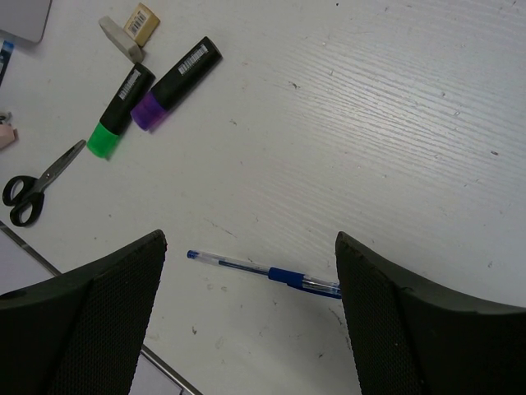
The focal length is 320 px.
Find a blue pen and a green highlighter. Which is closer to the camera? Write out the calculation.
Blue pen: pixel (300, 281), depth ~ 26.1 cm
Green highlighter: pixel (113, 123), depth ~ 32.8 cm
Compare the depths: 26.1 < 32.8
Closer to the camera: blue pen
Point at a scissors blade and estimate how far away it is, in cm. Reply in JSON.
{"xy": [57, 168], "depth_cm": 38.2}
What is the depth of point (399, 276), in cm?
9.4
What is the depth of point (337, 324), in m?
0.256
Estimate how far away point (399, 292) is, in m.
0.081
